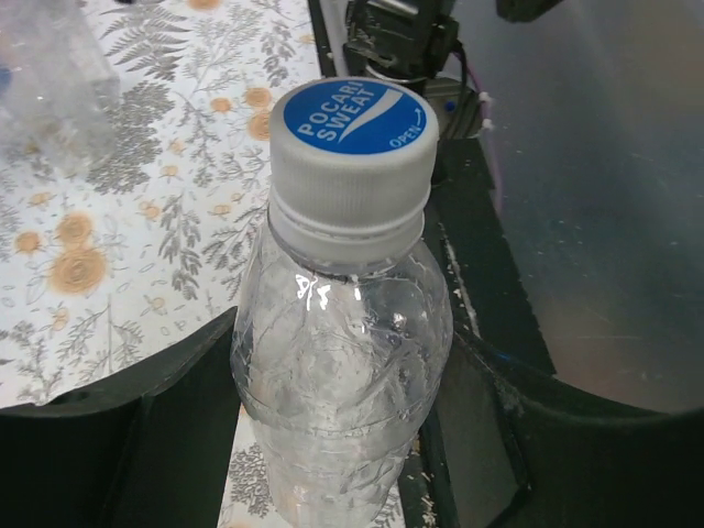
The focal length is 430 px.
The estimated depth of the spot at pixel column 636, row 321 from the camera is 36.7 centimeters.
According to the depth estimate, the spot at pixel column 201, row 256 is 37.2 centimeters from the camera.
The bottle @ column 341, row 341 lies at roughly 9.5 centimeters from the camera.
